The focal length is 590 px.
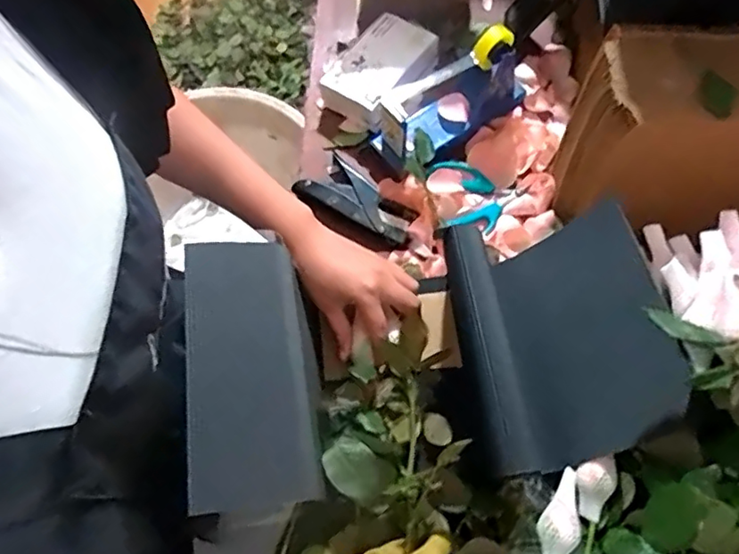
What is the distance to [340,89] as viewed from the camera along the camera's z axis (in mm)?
753

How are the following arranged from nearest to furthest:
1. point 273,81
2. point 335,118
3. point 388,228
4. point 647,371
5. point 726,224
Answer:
1. point 647,371
2. point 726,224
3. point 388,228
4. point 335,118
5. point 273,81

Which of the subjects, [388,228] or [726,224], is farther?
[388,228]

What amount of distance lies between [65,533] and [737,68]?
2.011 ft

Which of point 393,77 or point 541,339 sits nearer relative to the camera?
point 541,339

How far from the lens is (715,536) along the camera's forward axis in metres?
0.400

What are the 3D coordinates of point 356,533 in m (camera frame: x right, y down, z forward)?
(-0.012, 0.226, 0.517)

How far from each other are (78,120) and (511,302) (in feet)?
1.353

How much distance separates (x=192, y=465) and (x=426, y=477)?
0.212 m

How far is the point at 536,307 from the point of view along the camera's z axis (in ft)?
1.840

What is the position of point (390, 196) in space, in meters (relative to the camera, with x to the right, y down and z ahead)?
(0.026, -0.100, 0.726)

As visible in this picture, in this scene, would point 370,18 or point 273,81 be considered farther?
point 273,81

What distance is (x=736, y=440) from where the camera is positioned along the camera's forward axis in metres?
0.440

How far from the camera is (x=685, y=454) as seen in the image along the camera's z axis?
1.557 ft

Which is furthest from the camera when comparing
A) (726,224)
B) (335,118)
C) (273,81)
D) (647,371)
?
(273,81)

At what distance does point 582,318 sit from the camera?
0.536 m

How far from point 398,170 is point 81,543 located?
578 millimetres

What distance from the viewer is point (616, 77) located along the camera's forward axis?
0.543 meters

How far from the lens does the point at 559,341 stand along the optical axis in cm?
54.6

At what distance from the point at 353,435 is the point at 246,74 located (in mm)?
1670

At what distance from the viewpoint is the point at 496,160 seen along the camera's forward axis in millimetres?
744

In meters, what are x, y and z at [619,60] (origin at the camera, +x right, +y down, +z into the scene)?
(0.235, -0.204, 0.554)

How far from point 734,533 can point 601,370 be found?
16.0 centimetres
